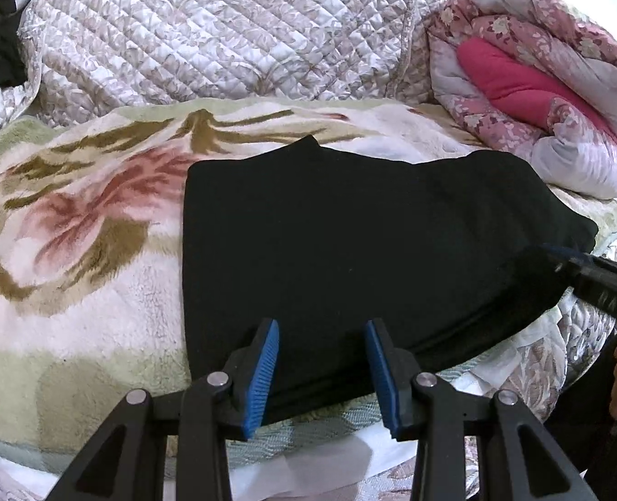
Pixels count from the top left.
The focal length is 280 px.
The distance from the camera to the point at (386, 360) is 9 cm.
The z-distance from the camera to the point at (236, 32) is 38 cm.
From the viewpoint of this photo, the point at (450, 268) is 16 cm away.
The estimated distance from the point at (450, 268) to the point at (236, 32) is 50 cm.
